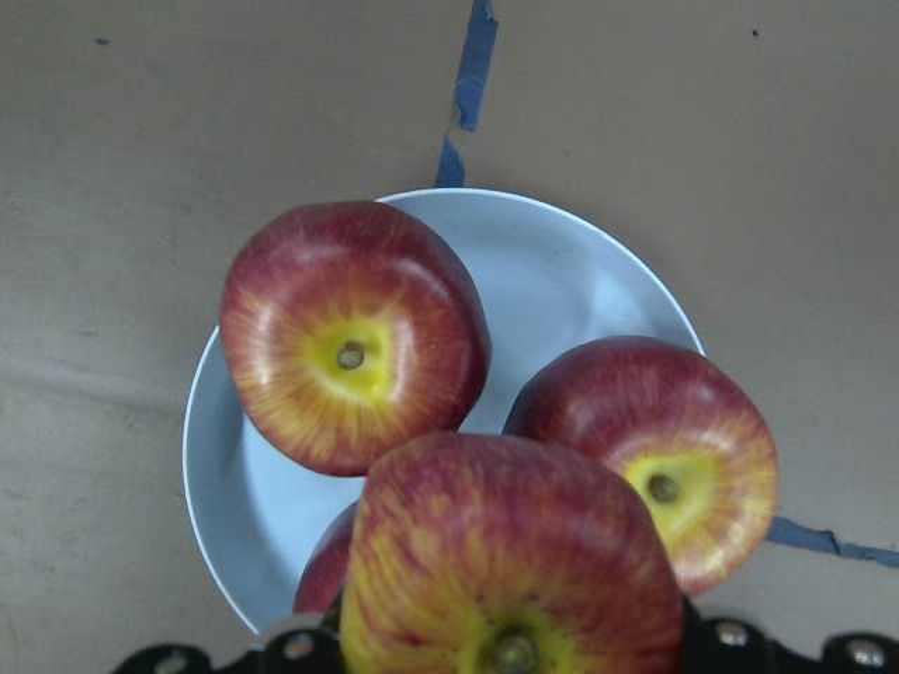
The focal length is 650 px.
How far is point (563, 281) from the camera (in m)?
0.230
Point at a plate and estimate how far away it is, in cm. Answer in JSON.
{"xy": [559, 287], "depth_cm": 23.1}
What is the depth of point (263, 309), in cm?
16.2
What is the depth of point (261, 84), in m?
0.224
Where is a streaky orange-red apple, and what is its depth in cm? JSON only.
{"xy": [507, 555], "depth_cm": 10.7}
